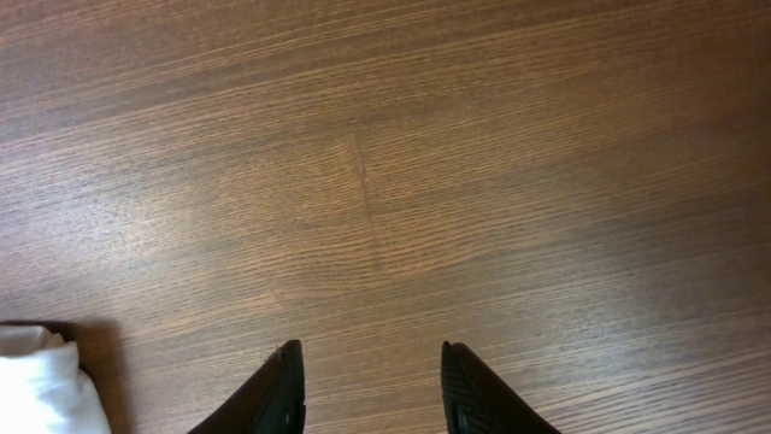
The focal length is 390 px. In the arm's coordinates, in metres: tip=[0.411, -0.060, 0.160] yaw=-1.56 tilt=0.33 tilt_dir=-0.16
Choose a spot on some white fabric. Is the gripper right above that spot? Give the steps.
White fabric: pixel (49, 398)
Where the gripper would land: (368, 242)
Offset right in the image ≈ -0.215 m
Offset up in the image ≈ -0.106 m
Image right, in the arm's axes = (cos(yaw), sin(yaw)) = (cos(-1.56), sin(-1.56)) = (0.011, -1.000)
Image up, in the arm's axes = (-sin(yaw), cos(yaw)) = (1.000, 0.011)
Move = offset right × image right + offset up × image up = -0.215 × (0.011, -1.000) + (-0.106) × (1.000, 0.011) = (-0.108, 0.214) m
Target = tip + move = (0.411, -0.060) + (-0.108, 0.214) = (0.303, 0.154) m
Distance to move = √((-0.108)² + 0.214²) = 0.240 m
Lined up (within 0.02 m)? 0.240 ≥ 0.02, so no
